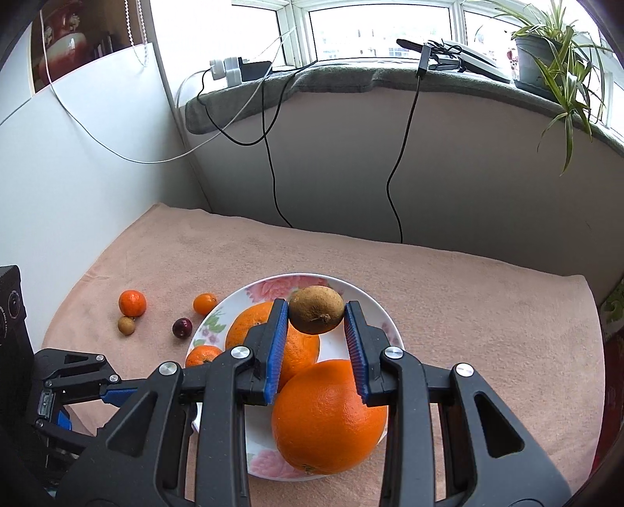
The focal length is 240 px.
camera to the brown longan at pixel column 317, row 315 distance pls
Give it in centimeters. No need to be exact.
11 cm
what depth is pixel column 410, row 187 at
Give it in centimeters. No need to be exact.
35 cm
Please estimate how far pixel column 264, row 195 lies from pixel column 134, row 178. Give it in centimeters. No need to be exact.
30 cm
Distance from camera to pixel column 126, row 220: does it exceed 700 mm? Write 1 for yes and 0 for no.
0
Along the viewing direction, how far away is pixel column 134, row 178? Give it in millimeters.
398 mm
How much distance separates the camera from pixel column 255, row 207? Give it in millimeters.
532 mm
